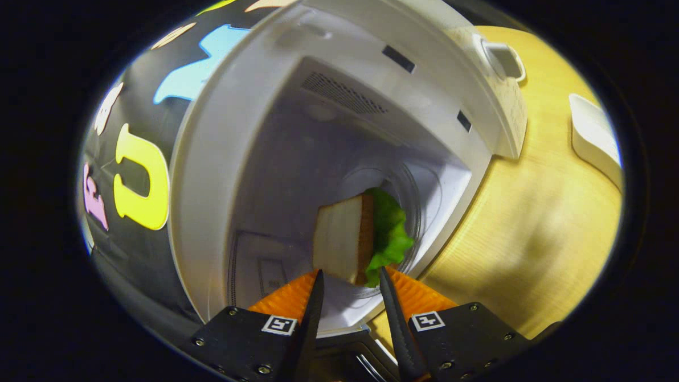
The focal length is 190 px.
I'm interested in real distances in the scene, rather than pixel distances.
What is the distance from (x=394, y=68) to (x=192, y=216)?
13.0 cm

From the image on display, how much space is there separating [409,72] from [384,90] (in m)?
0.02

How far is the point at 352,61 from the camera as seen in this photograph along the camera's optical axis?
64 millimetres

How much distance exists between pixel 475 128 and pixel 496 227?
0.399 ft

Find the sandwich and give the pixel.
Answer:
(356, 237)

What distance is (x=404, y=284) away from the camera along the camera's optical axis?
0.10 meters

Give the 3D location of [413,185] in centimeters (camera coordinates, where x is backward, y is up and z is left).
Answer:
(-20.3, 0.7, -8.8)

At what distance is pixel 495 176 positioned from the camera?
0.497 feet

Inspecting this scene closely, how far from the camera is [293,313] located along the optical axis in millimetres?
74

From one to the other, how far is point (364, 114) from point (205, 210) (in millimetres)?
135

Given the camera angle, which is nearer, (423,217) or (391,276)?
(391,276)

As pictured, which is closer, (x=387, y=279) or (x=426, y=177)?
(x=387, y=279)

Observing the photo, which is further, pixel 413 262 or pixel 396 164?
pixel 396 164

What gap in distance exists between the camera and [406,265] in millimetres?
179

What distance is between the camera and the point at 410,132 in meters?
0.13

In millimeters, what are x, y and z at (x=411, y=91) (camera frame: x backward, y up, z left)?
(-83, 65, -40)

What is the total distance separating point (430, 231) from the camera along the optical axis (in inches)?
6.69

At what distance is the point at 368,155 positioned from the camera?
28.2 cm

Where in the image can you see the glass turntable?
[408,202]
